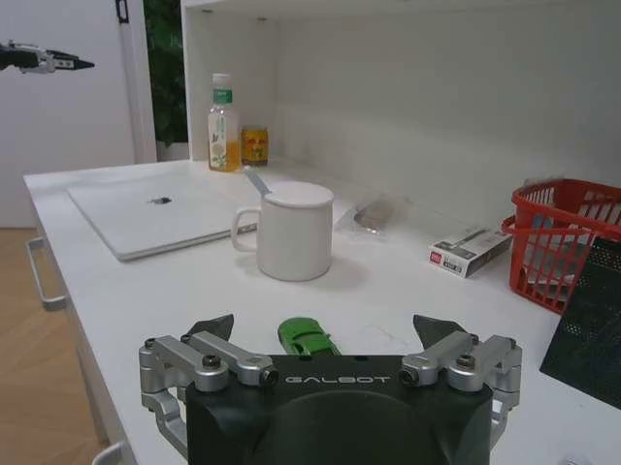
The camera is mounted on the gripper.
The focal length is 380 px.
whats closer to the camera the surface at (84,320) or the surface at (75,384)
the surface at (84,320)

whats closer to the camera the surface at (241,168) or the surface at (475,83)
the surface at (475,83)

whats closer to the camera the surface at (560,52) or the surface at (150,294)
the surface at (150,294)

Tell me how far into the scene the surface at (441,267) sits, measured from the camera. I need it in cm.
49.6 cm

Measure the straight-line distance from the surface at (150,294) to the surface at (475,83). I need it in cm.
55.8 cm

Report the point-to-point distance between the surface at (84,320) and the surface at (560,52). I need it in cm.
64.7 cm

